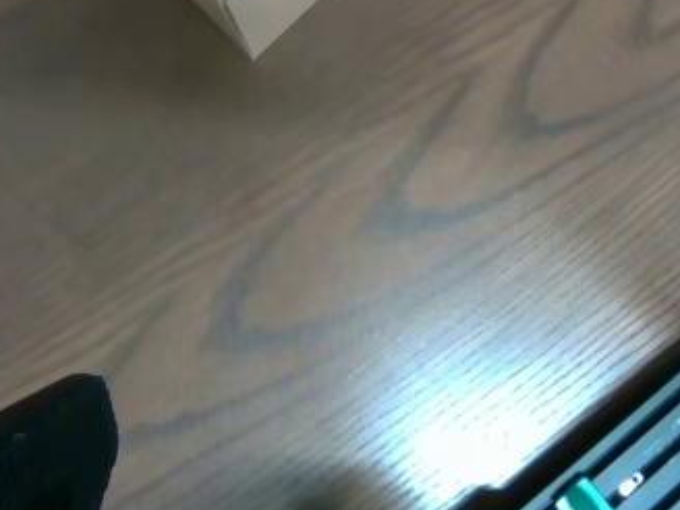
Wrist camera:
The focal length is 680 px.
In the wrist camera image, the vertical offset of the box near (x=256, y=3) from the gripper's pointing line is 0.5 cm up.
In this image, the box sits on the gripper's left.
